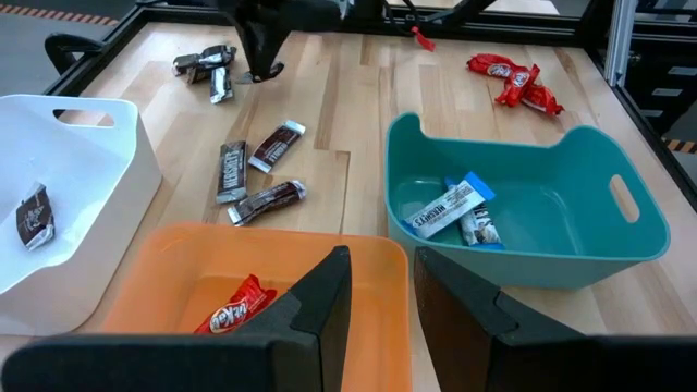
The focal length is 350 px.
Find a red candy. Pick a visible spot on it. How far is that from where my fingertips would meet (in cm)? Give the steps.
Where the fingertips would meet: at (384, 261), depth: about 11.0 cm
Red candy: at (538, 98), depth: about 45.3 cm
Ahead = object depth - fingertip depth = 45.3 - 11.0 = 34.3 cm
Right of the fingertips: about 23.1 cm
Down from the fingertips: about -14.9 cm
Total distance = sqrt(ahead^2 + right^2 + down^2) = sqrt(34.3^2 + 23.1^2 + (-14.9)^2) = 44.0 cm
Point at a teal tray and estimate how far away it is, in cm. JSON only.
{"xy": [572, 240], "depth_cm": 32.9}
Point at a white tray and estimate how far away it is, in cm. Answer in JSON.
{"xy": [93, 163], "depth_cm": 36.6}
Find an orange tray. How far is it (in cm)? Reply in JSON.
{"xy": [197, 260], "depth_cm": 28.5}
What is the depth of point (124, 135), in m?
0.34
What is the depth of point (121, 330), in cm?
21.8
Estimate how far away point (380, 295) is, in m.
0.29
